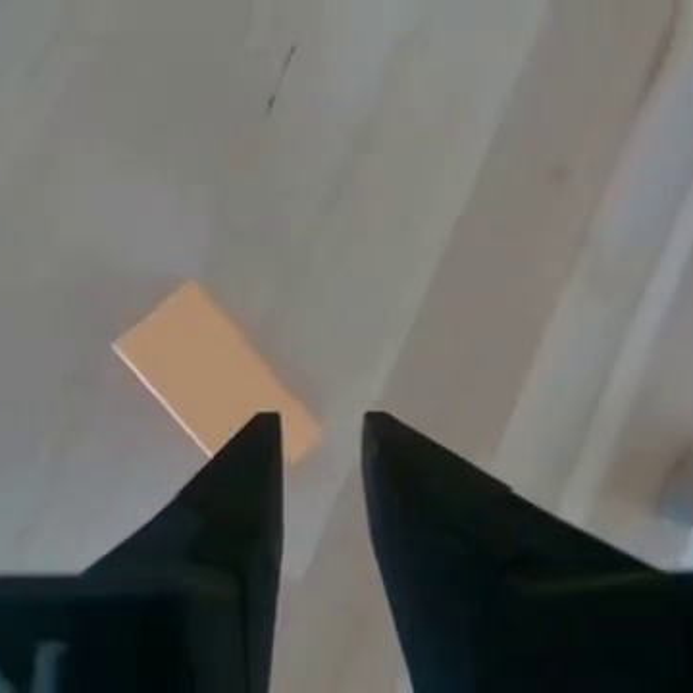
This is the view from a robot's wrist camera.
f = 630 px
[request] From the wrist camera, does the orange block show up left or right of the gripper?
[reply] left
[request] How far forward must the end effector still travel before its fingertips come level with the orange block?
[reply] Still 7.0 cm.
